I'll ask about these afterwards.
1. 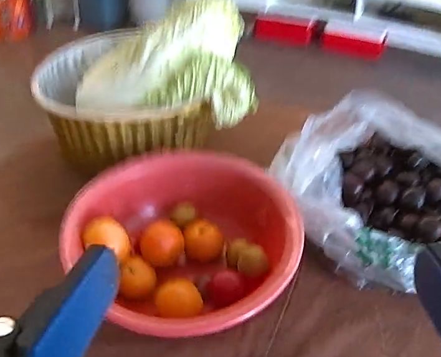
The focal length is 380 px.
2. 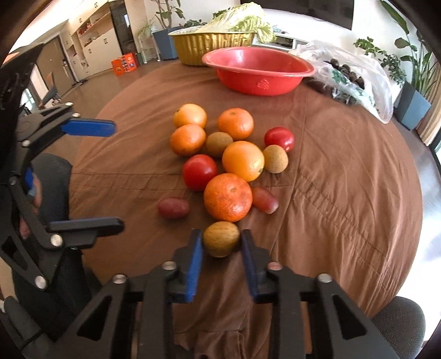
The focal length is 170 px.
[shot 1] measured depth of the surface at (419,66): 188.4cm
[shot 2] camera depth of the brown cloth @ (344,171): 15.5cm
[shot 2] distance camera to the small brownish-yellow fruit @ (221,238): 10.8cm
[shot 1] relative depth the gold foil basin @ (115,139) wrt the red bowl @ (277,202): 6.2cm
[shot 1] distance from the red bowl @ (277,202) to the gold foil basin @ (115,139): 18.0cm
